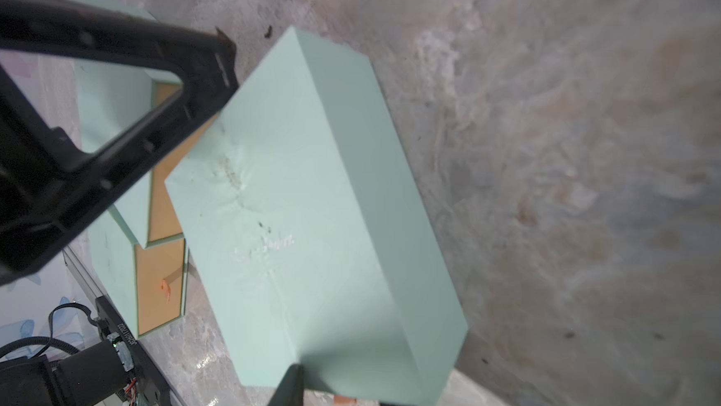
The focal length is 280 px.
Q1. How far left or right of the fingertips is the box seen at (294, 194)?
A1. left by 1.5 cm

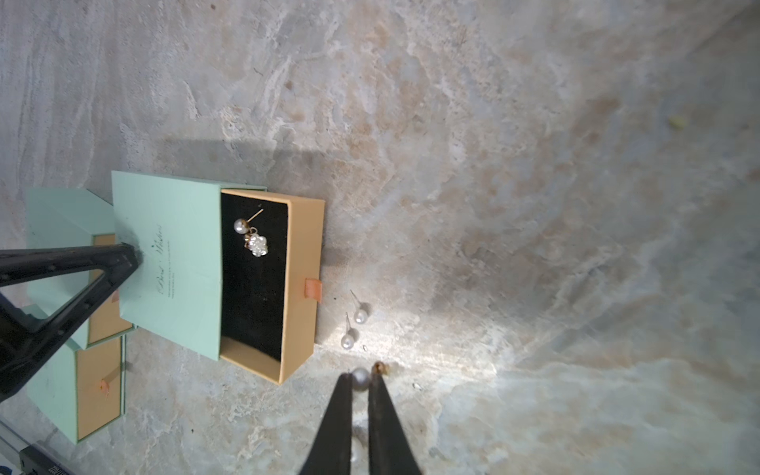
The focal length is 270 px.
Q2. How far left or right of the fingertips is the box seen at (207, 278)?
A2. left by 8.7 cm

